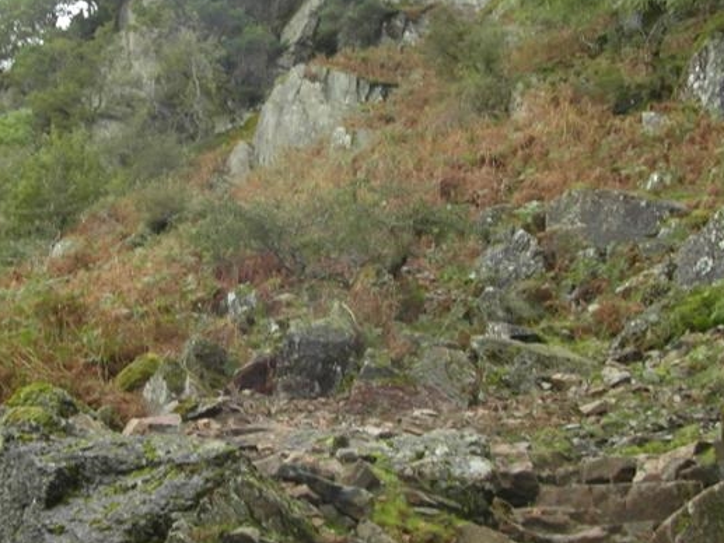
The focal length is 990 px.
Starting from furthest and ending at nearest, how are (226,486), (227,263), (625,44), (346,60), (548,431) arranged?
(346,60)
(625,44)
(227,263)
(548,431)
(226,486)

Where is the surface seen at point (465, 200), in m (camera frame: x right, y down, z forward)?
(1.39, -0.96, 13.67)

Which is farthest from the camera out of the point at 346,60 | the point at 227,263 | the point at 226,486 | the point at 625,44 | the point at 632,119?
the point at 346,60

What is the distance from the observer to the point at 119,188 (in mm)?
19644

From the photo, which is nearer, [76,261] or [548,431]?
[548,431]

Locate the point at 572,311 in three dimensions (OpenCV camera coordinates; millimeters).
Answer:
(2076, 399, 10111)

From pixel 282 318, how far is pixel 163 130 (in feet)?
56.4

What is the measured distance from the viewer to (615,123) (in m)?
14.4

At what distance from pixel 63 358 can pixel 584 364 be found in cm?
433

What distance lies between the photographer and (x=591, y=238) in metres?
11.1

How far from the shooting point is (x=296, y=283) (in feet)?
36.6

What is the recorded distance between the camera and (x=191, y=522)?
330cm

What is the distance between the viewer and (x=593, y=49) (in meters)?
17.7

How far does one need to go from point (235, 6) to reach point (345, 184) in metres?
18.5

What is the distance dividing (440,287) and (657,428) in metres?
4.33

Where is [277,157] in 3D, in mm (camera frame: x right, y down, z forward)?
(-1838, -2473, 21496)

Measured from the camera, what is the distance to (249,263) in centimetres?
1160

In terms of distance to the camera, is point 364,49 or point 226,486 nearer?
point 226,486

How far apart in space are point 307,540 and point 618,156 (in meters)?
10.6

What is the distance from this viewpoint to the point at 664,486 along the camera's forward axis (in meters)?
5.77

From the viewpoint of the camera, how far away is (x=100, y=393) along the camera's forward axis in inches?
300

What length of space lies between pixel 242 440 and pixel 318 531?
2451 millimetres

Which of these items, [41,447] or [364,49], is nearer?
[41,447]
